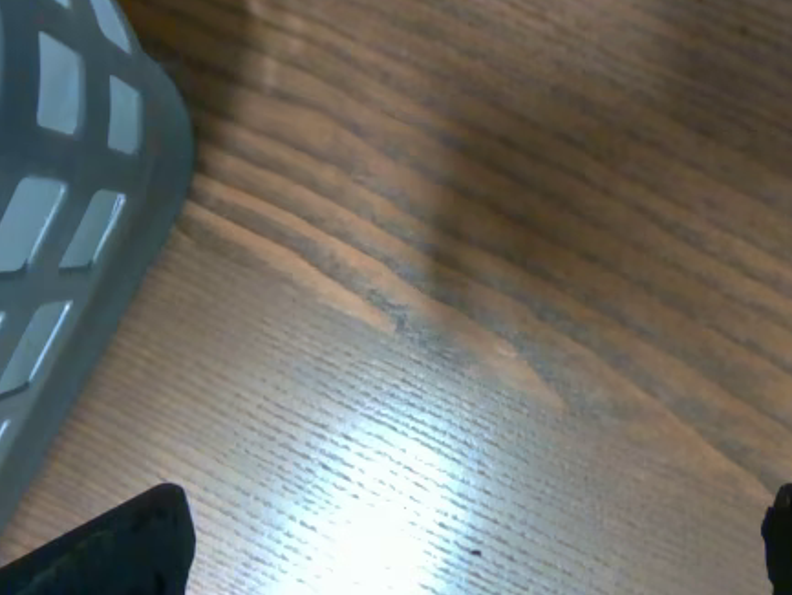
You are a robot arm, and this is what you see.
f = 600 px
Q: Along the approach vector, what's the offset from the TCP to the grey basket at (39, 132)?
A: 5.2 cm
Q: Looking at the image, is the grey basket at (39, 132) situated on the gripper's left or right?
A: left
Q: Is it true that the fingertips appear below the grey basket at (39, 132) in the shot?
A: yes
